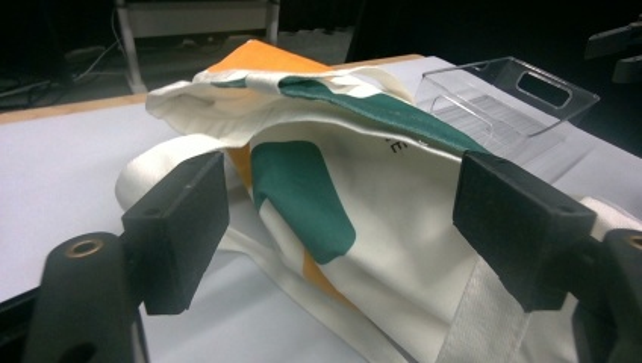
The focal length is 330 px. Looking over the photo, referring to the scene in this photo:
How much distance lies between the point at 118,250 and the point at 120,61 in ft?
6.873

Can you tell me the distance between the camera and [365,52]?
167.7 cm

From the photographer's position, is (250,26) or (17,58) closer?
(17,58)

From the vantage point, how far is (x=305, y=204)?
0.696 ft

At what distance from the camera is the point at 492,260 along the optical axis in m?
0.093

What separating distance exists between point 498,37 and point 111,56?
1836mm

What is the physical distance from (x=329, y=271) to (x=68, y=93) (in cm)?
181.7

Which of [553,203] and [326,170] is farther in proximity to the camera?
[326,170]

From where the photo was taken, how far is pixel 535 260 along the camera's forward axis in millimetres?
77

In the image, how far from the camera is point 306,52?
2379 millimetres

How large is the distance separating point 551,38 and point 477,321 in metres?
1.050

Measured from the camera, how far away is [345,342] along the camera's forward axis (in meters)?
0.237

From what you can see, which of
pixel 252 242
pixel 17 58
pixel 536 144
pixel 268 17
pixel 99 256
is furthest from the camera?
pixel 268 17

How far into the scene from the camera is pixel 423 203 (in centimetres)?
19.2

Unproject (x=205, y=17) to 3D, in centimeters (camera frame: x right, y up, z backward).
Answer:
(-58.5, 83.0, -164.6)

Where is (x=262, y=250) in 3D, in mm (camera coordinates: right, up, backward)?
(-49, -57, -273)

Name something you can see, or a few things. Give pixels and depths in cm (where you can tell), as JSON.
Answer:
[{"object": "clear tray", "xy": [507, 103]}, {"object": "bag", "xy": [341, 188], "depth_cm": 22.7}]

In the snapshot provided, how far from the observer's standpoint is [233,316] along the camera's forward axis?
0.775ft
